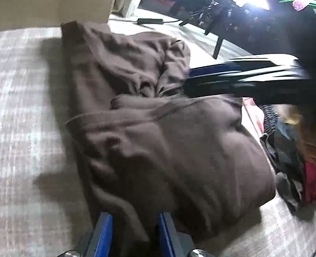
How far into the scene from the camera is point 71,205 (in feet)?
0.489

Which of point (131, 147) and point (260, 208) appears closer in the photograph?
point (131, 147)

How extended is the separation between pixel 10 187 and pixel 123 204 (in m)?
0.107

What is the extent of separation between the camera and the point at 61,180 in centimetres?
15.9

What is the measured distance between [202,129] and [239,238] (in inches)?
5.76

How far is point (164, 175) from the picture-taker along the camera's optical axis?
14.9cm

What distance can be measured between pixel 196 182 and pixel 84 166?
0.101m

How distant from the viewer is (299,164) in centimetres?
29.3

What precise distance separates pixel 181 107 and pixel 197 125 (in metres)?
0.023

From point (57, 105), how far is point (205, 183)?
0.183 m

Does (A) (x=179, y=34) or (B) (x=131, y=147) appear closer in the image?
(B) (x=131, y=147)

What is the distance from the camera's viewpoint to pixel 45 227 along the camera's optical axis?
0.127 metres

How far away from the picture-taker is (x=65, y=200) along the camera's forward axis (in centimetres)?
15.0

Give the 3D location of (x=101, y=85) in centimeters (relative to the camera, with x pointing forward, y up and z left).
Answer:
(21.5, 5.1, 6.3)

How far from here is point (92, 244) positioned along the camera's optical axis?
0.075 metres

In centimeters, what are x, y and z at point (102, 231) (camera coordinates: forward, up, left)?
(8.9, -5.3, 2.8)

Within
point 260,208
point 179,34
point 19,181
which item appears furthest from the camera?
point 179,34

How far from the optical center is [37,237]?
0.119 meters

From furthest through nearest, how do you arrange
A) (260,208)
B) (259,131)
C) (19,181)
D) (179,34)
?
(179,34)
(259,131)
(260,208)
(19,181)

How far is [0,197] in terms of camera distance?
0.401 feet

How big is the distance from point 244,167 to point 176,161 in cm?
8.6

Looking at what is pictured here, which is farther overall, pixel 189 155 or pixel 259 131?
pixel 259 131

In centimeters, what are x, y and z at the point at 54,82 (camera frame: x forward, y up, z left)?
(22.8, 6.6, 13.4)
